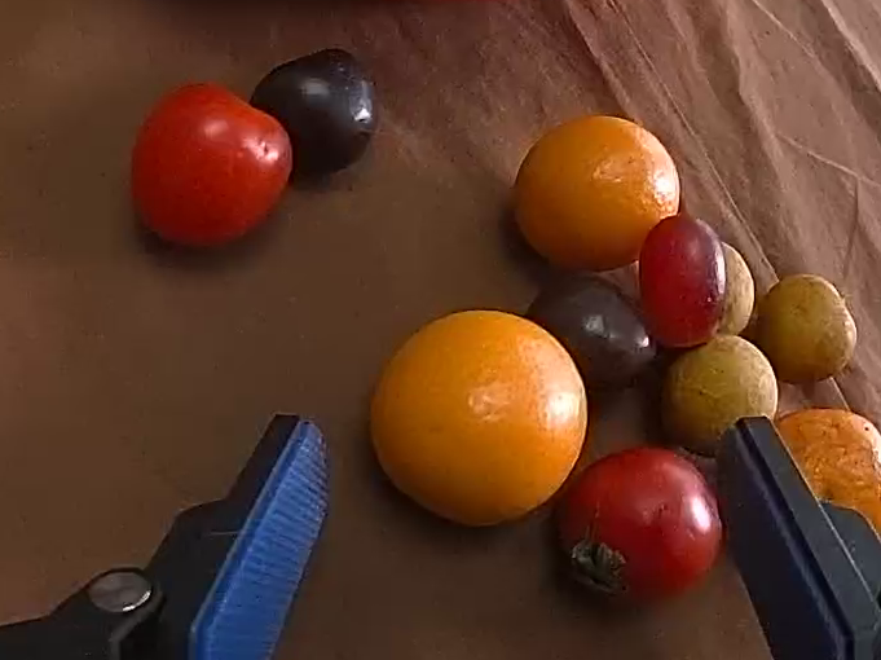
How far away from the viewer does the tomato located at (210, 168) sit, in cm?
around 14.1 centimeters
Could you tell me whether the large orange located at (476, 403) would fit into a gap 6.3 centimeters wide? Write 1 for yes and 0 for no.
1
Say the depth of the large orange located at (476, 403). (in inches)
around 5.0 inches
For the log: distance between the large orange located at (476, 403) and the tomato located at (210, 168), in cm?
around 6.5 centimeters
